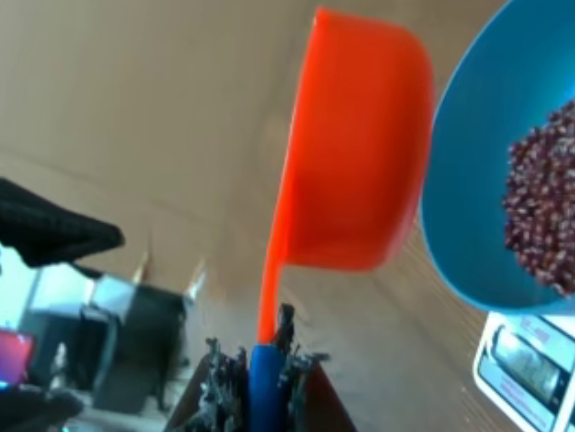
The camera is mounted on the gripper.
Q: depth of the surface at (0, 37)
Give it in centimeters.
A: 88.2 cm.
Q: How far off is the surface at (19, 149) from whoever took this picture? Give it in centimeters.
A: 95.9 cm.
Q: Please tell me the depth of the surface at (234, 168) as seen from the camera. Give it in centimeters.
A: 109.7 cm.
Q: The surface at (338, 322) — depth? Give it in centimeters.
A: 59.5 cm.
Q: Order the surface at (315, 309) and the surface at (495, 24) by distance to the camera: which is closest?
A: The surface at (495, 24).
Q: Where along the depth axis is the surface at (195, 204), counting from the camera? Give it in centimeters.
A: 110.1 cm.
